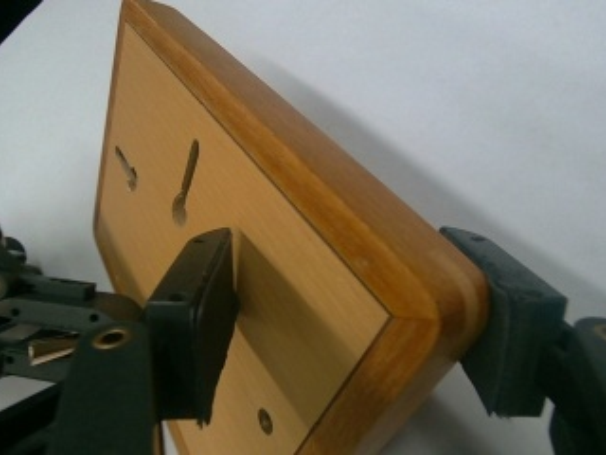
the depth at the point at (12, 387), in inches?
Roughly 8.6 inches
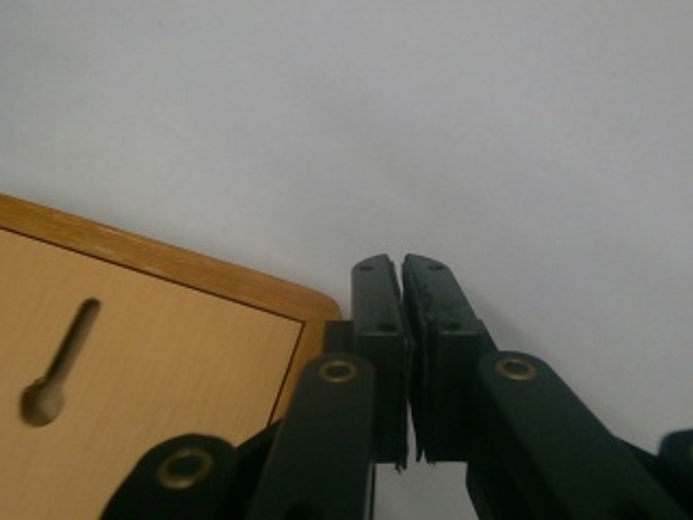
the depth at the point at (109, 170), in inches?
Roughly 6.1 inches
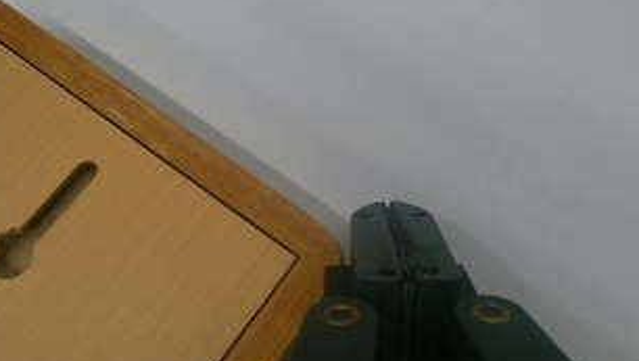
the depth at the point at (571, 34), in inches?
Roughly 5.3 inches
